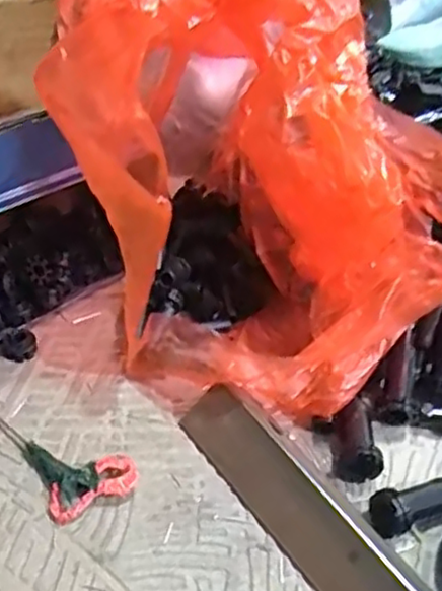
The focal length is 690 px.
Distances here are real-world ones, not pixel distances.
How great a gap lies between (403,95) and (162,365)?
1.039 ft

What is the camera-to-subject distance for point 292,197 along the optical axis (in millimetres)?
404

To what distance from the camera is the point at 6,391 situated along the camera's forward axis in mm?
385

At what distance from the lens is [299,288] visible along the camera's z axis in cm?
45.1

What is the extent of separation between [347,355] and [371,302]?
0.033 metres

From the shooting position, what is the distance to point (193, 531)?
1.096ft

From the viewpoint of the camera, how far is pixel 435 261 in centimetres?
37.7

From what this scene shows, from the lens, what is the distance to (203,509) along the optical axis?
34.5 cm

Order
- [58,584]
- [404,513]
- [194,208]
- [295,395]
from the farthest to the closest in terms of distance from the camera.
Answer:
1. [194,208]
2. [295,395]
3. [404,513]
4. [58,584]

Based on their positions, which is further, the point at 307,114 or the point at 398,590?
the point at 307,114

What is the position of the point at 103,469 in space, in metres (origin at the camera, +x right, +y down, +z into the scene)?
(-0.060, 0.088, 0.346)

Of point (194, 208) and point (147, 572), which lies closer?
point (147, 572)

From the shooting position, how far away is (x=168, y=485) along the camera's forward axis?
352mm

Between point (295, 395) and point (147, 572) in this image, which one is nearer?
point (147, 572)

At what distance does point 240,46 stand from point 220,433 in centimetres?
25.5

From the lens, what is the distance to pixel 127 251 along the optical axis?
37.1 centimetres

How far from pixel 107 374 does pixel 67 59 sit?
0.173 meters

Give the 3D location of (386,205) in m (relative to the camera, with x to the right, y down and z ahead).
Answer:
(0.090, -0.048, 0.376)

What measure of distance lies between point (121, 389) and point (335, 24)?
242 mm

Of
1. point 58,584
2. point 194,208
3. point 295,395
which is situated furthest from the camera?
point 194,208

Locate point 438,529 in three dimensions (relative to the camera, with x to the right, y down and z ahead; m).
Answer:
(0.115, 0.123, 0.355)

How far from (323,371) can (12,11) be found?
37.9 centimetres

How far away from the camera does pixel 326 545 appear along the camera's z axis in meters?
0.331
